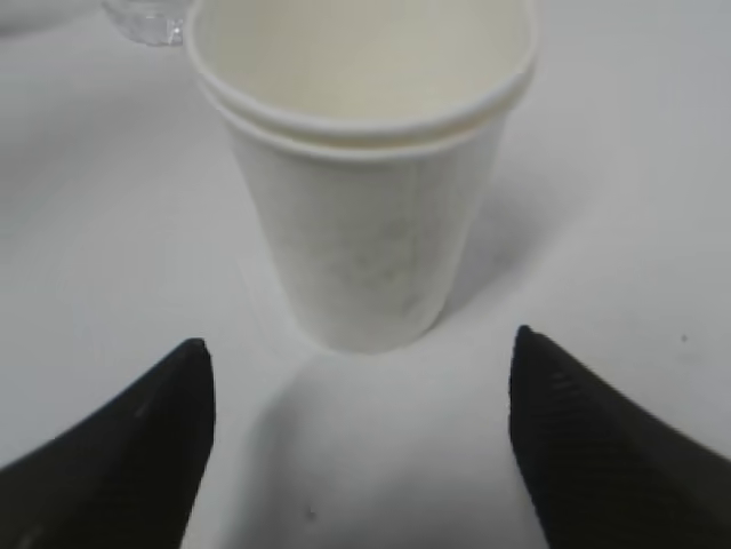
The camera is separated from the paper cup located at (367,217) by 12.0 cm.
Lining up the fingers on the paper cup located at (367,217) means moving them 0.1 cm to the right and 3.1 cm up.
